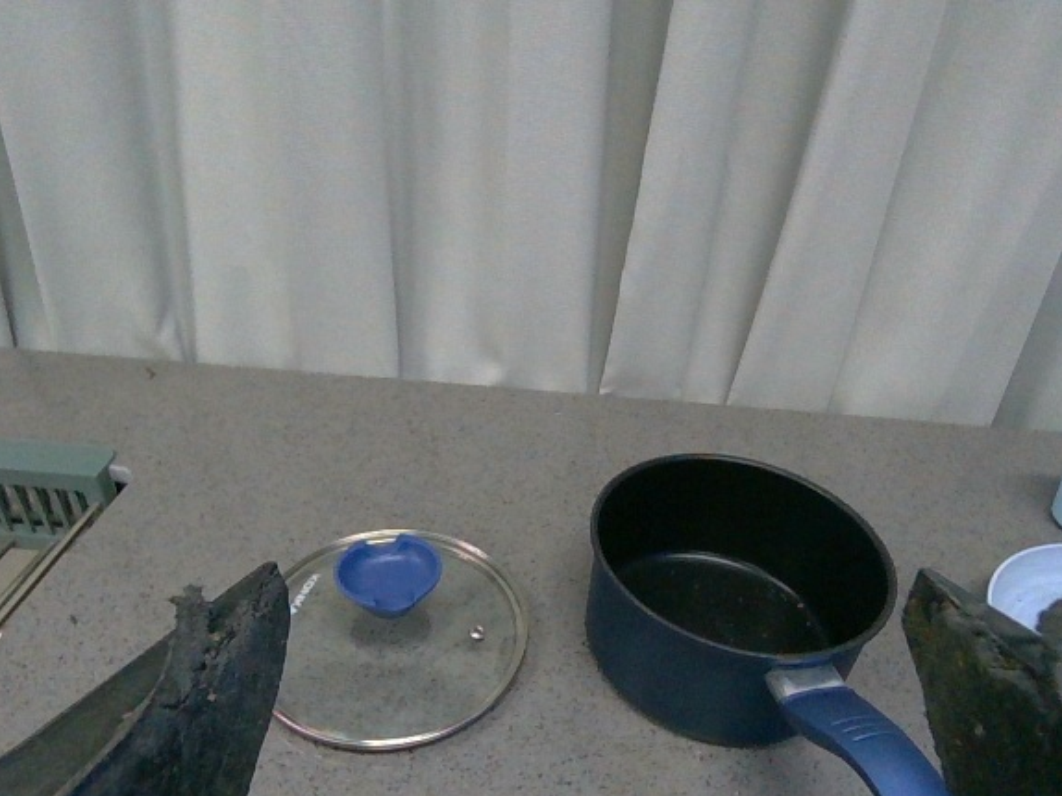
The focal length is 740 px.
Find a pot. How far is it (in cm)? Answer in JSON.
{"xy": [742, 591], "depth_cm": 50.0}
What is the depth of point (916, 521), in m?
0.59
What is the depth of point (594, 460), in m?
0.63
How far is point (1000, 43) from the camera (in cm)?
55.0
